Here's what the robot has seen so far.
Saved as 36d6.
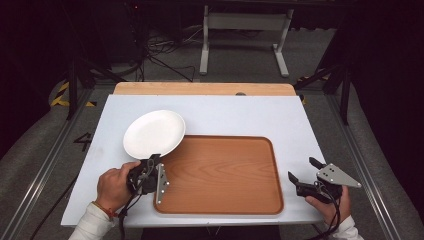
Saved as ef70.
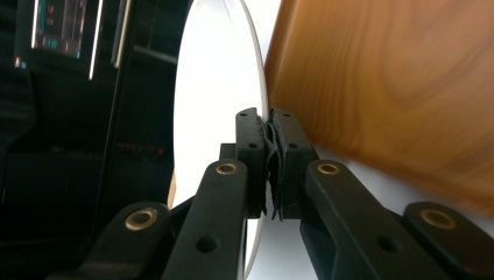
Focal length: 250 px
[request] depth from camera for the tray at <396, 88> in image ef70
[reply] Roughly 13.9 centimetres
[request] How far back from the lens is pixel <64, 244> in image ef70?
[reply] Roughly 140.1 centimetres
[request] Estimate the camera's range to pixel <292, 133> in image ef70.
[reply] Roughly 9.9 centimetres
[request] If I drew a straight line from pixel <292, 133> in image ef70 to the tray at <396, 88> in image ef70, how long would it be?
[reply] Roughly 8.1 centimetres
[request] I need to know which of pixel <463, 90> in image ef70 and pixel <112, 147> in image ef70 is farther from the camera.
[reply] Pixel <112, 147> in image ef70
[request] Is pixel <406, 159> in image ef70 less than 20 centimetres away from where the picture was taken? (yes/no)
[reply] Yes
